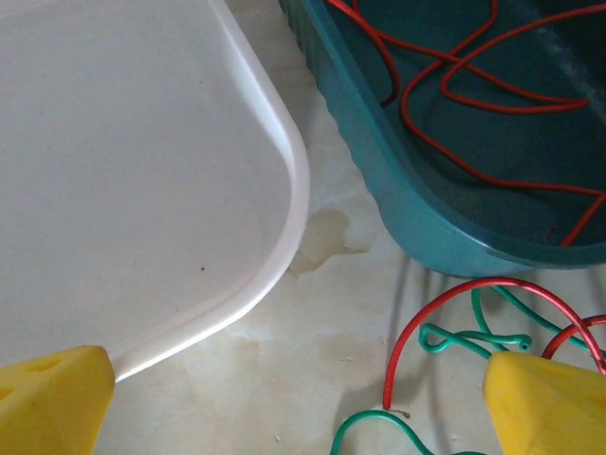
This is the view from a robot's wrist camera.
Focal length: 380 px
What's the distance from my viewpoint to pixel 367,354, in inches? 6.2 in
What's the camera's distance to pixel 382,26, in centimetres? 22.6 cm
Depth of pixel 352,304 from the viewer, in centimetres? 16.7 cm
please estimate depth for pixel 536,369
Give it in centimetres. 8.0 cm
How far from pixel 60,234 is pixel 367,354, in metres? 0.150 m
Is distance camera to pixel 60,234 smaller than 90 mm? no
